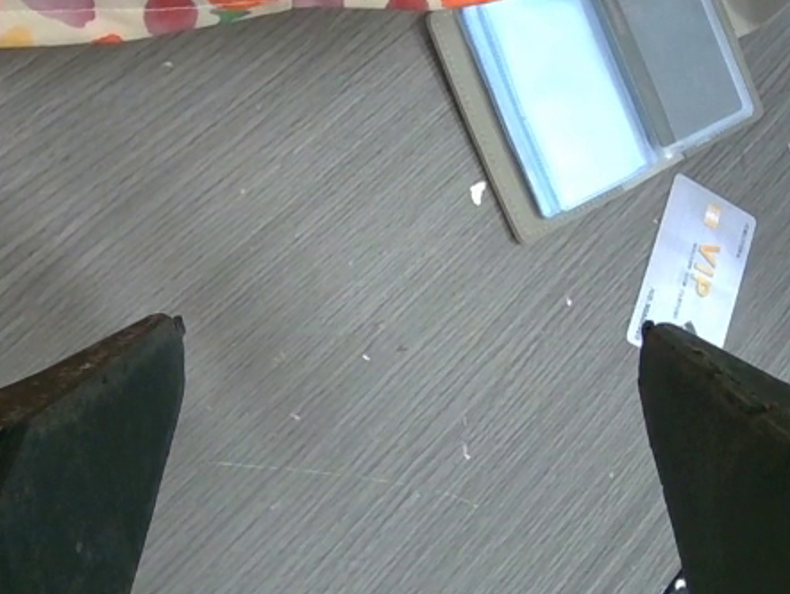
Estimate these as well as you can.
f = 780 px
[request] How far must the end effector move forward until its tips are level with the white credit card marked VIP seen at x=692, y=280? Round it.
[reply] 13 centimeters along the approach axis.
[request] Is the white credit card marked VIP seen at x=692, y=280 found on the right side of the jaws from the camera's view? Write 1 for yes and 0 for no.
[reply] 1
